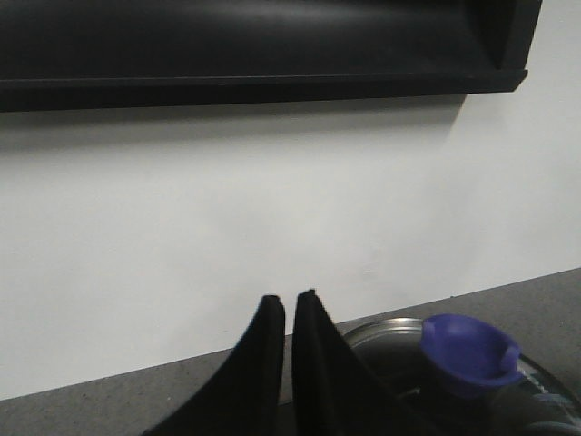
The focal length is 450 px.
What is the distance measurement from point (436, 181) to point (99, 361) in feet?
1.446

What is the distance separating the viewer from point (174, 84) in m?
0.336

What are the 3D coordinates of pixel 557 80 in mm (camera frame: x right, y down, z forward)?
(340, -152, 577)

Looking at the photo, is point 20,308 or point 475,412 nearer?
point 475,412

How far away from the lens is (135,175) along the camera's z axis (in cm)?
42.0

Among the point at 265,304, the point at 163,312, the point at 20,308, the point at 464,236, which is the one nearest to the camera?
the point at 265,304

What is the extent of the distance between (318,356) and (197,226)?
0.394 meters

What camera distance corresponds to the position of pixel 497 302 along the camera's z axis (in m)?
0.643

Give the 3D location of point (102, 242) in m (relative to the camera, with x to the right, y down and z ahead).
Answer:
(-0.181, 0.041, 0.432)

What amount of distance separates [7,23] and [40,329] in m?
0.286

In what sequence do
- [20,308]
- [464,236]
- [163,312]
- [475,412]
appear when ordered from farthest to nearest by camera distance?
[464,236]
[163,312]
[20,308]
[475,412]

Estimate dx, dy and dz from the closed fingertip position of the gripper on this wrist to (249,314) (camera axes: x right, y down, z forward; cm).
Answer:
(-4.9, 10.3, 41.6)

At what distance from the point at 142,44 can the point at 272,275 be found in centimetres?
29.1

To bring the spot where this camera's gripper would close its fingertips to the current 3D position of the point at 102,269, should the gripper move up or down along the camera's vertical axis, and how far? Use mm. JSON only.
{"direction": "down", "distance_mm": 35}

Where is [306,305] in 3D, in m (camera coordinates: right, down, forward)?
(0.004, 0.025, 0.108)

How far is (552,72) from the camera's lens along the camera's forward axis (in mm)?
568

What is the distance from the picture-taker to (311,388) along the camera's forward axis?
0.077m

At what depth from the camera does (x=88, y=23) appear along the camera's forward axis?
328mm

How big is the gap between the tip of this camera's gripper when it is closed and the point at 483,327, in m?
0.215

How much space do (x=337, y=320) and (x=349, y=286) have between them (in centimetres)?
5.1

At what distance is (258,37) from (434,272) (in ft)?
1.353

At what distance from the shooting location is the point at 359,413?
2.60 inches

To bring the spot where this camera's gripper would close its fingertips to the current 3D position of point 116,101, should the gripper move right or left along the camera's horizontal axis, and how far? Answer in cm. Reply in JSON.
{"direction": "left", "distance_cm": 12.8}

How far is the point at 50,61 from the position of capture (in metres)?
0.314

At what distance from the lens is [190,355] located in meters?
0.523

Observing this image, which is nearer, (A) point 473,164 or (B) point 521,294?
(A) point 473,164

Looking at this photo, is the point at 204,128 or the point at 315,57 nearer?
the point at 315,57
